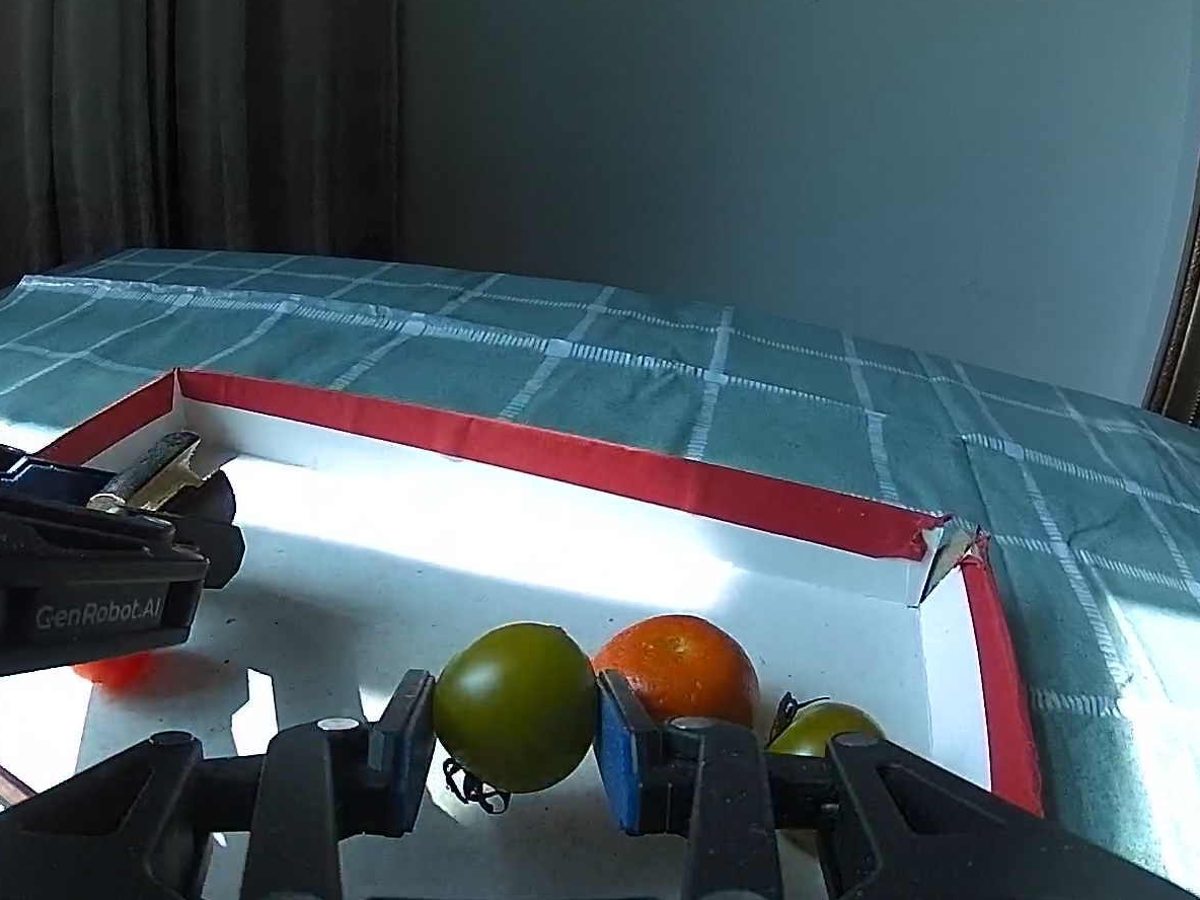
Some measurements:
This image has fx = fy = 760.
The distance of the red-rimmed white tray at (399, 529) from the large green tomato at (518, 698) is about 148 mm.
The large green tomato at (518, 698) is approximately 30 mm in width.
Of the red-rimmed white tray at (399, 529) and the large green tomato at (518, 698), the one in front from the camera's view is the large green tomato.
